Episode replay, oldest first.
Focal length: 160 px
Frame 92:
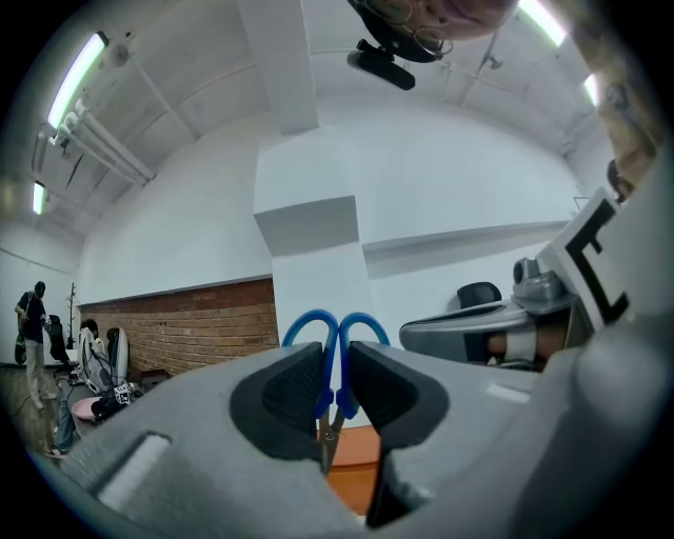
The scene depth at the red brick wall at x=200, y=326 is 813 mm.
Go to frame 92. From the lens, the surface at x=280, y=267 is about 680 mm away.
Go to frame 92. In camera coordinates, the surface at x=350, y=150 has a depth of 850 mm.
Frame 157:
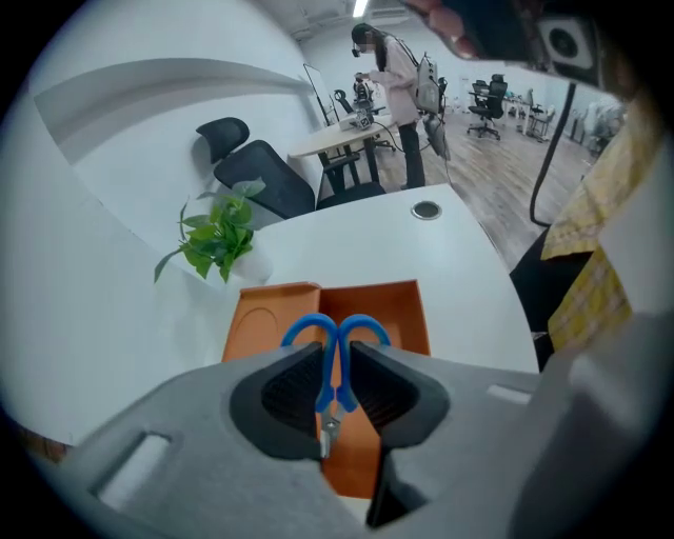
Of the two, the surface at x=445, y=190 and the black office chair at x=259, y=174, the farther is the black office chair at x=259, y=174.
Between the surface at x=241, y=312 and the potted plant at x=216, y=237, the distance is 164 mm.
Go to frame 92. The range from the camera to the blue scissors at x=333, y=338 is 107 mm.
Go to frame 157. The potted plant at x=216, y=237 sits 269 mm from the camera.
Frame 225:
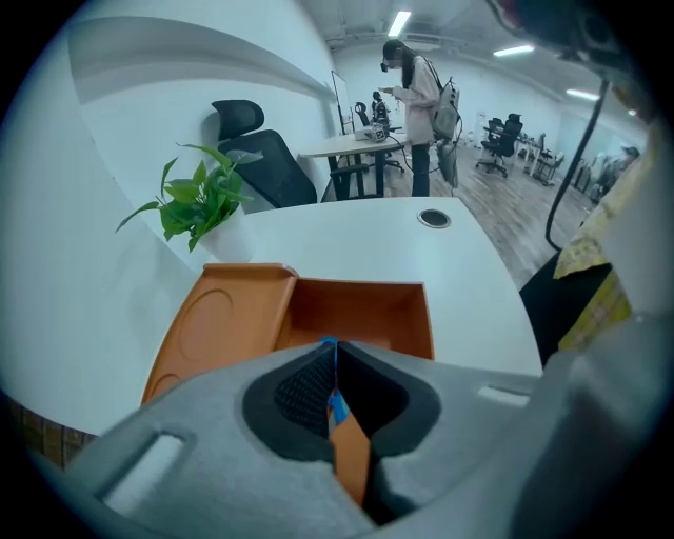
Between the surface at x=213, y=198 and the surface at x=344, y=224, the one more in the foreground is the surface at x=213, y=198.
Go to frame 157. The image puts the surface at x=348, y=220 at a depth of 361 mm.
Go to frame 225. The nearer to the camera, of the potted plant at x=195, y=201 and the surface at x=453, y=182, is the potted plant at x=195, y=201.
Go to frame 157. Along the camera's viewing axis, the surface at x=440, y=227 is 262 mm out.
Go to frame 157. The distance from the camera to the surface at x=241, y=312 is 222 mm.
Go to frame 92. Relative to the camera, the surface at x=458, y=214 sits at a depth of 730 mm.
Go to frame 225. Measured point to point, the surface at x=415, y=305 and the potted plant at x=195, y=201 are 356 mm apart.
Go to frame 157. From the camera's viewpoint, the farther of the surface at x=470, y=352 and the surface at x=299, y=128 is the surface at x=299, y=128.
